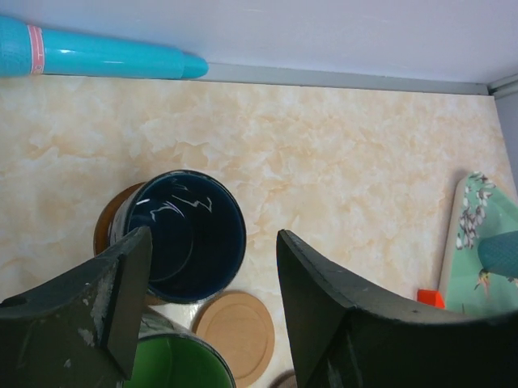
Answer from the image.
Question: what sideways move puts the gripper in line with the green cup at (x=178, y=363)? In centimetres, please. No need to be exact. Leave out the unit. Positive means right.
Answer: -3

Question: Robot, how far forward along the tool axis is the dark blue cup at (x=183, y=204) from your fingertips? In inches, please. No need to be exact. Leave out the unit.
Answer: 4

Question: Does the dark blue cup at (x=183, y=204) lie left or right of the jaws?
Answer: left

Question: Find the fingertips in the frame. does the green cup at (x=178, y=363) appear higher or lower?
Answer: lower

